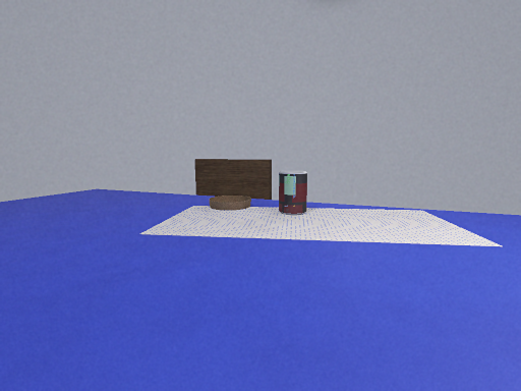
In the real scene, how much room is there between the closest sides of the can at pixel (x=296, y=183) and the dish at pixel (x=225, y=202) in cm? 9.8 cm
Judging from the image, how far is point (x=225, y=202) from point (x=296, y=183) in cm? 27.7 cm
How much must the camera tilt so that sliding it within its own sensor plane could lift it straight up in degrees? 9 deg
